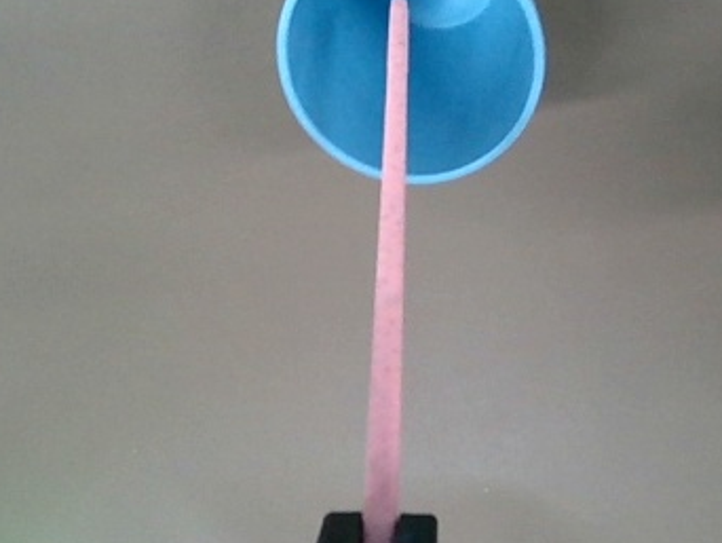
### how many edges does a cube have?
A cube has 12 edges.

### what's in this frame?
A gripper with black fingertips is holding a long pink stick that reaches over a round blue cup-like container on a plain grey-brown surface.

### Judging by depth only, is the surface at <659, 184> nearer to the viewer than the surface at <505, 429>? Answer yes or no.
Yes

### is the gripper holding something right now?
Yes, there's something long and thin between its fingertips.

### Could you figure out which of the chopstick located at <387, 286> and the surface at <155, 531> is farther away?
The surface at <155, 531>, by depth.

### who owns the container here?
Can't tell from the photo.

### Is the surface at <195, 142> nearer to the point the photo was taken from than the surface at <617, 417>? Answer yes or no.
Yes

